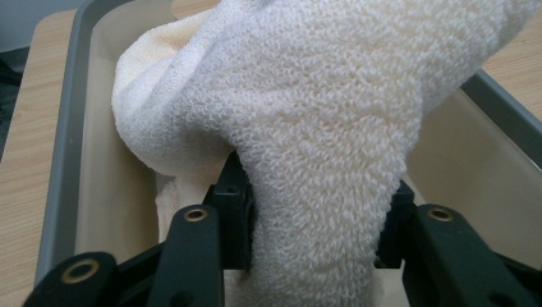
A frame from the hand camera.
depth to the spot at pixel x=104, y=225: 0.12 m
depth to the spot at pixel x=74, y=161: 0.12 m
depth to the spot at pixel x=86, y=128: 0.14 m
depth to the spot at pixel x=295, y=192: 0.07 m
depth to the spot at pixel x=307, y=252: 0.07 m
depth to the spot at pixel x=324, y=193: 0.07 m
